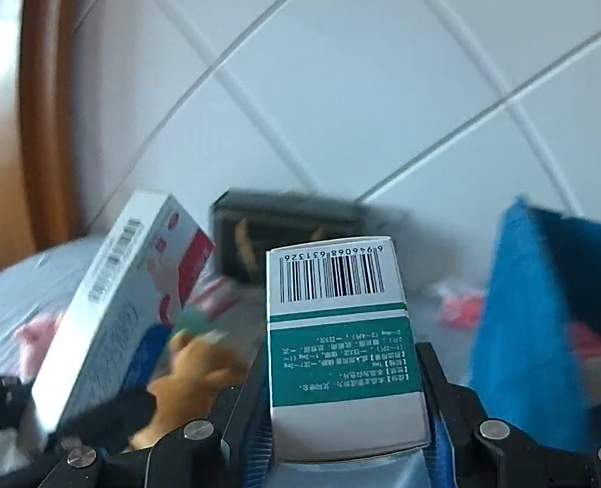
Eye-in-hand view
The scene depth at the green-and-white carton at (342,344) is 0.096 m.
Comparing the point at (308,159) with the point at (3,259), the nearer to the camera is the point at (308,159).
Between the point at (411,257) and the point at (322,29), the object deeper in the scene is the point at (411,257).
Checking the point at (496,59) against the point at (225,108), the one with less depth is the point at (496,59).
